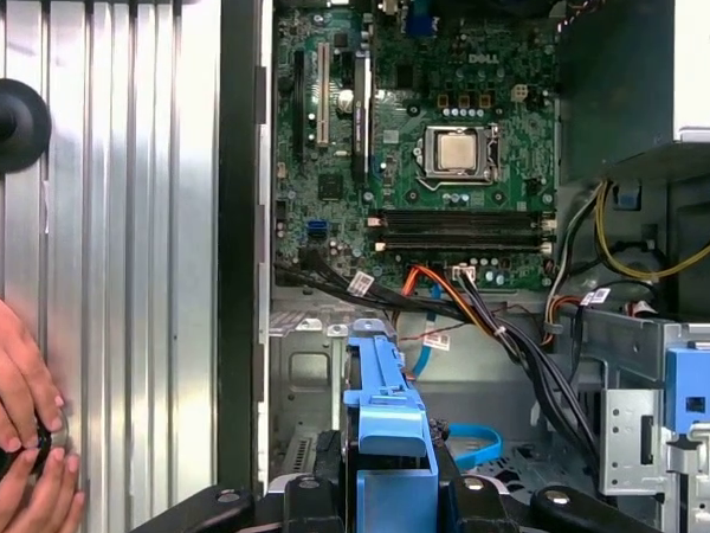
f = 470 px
point (34, 358) farther than the blue carrier at pixel (387, 415) by - 26.9 centimetres
est. distance point (406, 276) to the blue carrier at pixel (387, 415) - 27.9 centimetres
point (154, 147) camera depth - 42.7 centimetres
point (44, 275) z distance from camera - 42.7 centimetres
range point (154, 147) to point (428, 277) - 27.5 centimetres
point (34, 358) / point (375, 14) distance - 41.9 centimetres
point (375, 14) camera range - 40.2 centimetres
estimated depth of point (406, 276) - 40.7 centimetres
